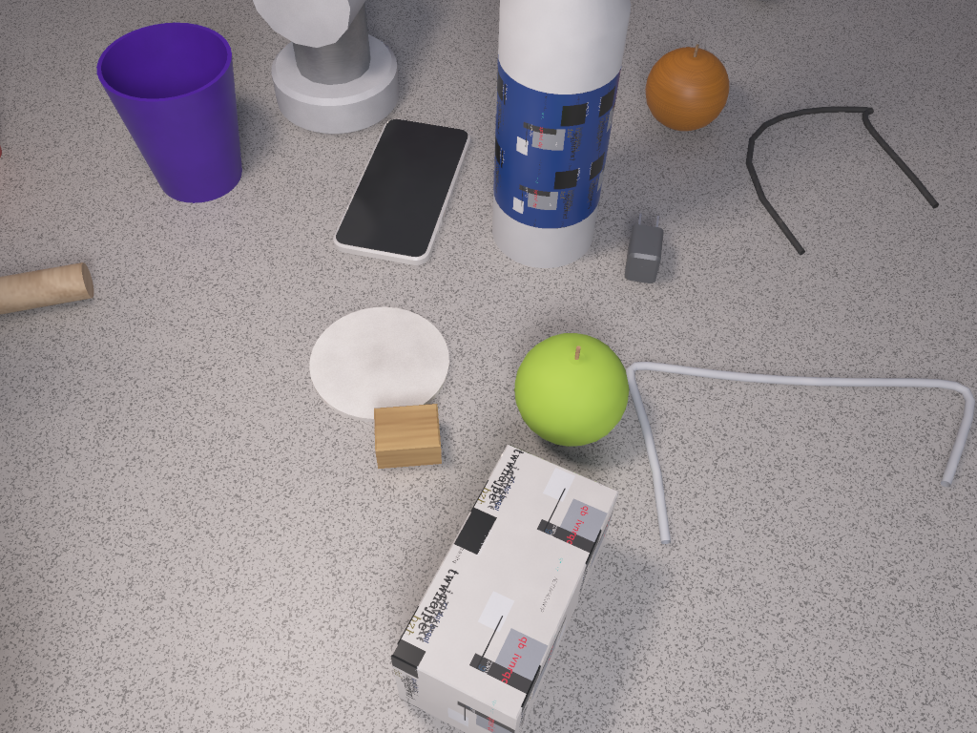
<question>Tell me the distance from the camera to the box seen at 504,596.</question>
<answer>About 419 mm from the camera.</answer>
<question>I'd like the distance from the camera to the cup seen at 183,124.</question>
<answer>Depth: 601 mm.</answer>
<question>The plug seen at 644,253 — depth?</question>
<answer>Depth: 610 mm.</answer>
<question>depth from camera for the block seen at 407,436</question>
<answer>It's 524 mm away.</answer>
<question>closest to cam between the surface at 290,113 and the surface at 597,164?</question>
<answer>The surface at 597,164 is the nearer one.</answer>
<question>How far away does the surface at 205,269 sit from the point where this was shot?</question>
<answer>That's 630 mm.</answer>
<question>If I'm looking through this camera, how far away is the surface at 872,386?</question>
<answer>578 mm, roughly.</answer>
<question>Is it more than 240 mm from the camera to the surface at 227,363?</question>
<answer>yep</answer>
